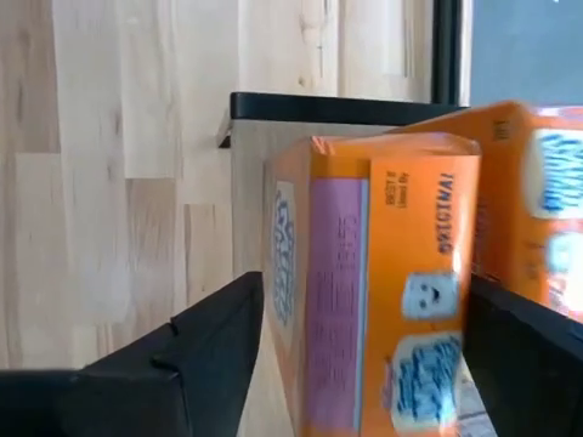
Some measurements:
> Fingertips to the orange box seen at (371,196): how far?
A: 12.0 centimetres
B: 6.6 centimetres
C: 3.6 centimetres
C
